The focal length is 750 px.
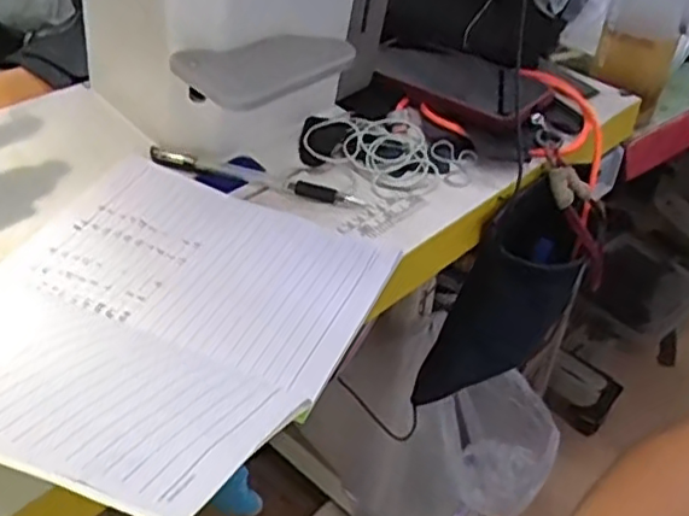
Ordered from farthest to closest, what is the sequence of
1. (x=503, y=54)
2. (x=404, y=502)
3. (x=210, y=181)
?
(x=404, y=502) > (x=503, y=54) > (x=210, y=181)

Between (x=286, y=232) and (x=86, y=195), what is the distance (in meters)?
0.135

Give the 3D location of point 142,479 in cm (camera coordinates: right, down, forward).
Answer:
(-7.6, 8.4, 28.4)

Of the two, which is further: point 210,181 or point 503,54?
point 503,54

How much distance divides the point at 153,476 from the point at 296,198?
26.6cm

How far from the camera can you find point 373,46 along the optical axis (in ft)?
1.974

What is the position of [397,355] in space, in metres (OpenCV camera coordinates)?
(0.057, 0.104, 0.800)

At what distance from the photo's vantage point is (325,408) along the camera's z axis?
3.126 ft

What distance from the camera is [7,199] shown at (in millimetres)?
487

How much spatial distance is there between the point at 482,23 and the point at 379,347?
347 mm

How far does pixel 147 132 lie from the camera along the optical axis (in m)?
0.551

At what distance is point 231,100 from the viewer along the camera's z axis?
451 millimetres

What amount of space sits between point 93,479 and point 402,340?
1.802ft

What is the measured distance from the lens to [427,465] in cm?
89.6

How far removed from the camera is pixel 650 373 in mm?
1350

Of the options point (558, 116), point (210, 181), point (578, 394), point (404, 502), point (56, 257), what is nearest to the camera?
point (56, 257)

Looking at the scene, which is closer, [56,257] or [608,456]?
[56,257]

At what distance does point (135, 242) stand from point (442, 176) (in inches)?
8.86

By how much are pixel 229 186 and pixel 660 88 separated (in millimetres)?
469

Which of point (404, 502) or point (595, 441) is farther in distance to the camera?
point (595, 441)

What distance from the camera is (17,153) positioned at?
518mm

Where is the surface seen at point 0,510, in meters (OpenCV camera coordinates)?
(-0.152, 0.112, 0.336)

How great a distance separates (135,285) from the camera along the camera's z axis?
1.452 ft
